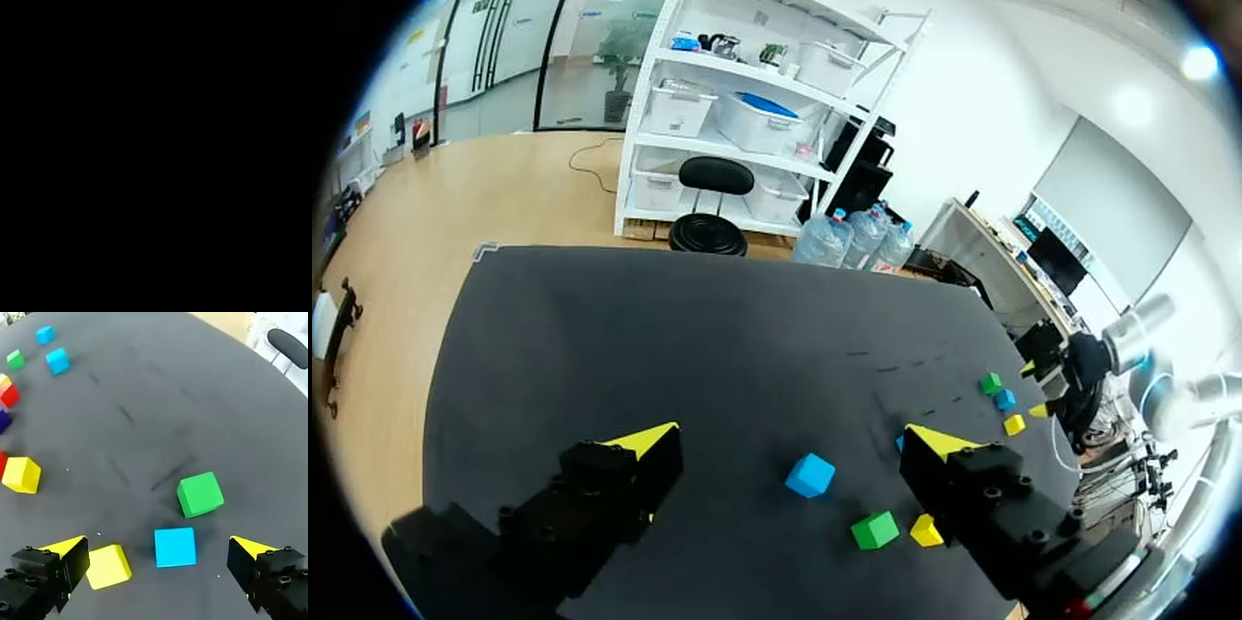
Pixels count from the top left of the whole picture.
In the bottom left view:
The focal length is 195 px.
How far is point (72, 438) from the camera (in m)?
0.203
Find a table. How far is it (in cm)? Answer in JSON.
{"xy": [158, 395], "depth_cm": 23.3}
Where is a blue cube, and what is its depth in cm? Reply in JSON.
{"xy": [174, 545], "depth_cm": 13.8}
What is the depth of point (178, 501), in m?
0.183
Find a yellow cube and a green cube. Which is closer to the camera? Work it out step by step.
Yellow cube: pixel (108, 565), depth ≈ 13.0 cm
Green cube: pixel (200, 494), depth ≈ 15.6 cm
Comparison: 13.0 < 15.6
Closer to the camera: yellow cube
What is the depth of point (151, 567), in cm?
15.8
